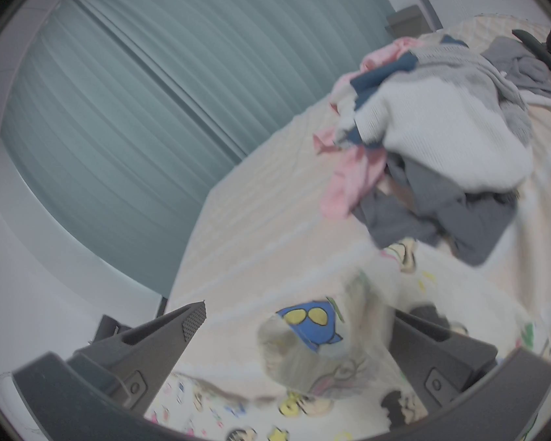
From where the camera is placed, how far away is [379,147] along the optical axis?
0.146m

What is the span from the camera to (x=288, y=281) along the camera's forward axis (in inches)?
7.31

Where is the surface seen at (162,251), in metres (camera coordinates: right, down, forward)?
(-1.003, 0.273, 1.322)

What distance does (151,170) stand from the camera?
3.202 ft

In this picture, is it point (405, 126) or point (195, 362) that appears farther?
point (195, 362)

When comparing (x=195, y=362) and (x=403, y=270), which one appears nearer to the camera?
(x=403, y=270)

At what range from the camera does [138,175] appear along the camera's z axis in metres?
0.969

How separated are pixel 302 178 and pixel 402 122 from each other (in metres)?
0.217

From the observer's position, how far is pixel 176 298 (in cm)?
37.0

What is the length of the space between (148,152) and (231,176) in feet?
2.165

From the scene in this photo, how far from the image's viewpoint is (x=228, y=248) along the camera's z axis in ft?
1.116

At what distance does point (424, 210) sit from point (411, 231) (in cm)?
2.0

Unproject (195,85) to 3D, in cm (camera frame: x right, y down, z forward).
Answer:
(-46.6, -76.9, 75.3)

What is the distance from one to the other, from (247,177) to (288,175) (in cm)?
26.9

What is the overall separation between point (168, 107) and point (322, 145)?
1031 millimetres

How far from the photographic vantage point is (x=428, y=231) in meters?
0.099

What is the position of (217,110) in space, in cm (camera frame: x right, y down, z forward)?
(-34.4, -64.6, 86.0)

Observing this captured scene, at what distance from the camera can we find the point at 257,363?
0.460 feet

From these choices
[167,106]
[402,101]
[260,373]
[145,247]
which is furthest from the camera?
[145,247]

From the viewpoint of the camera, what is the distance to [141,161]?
926mm

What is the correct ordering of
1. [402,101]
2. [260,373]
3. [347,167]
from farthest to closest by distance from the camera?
1. [347,167]
2. [260,373]
3. [402,101]

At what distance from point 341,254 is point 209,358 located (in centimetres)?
22.0
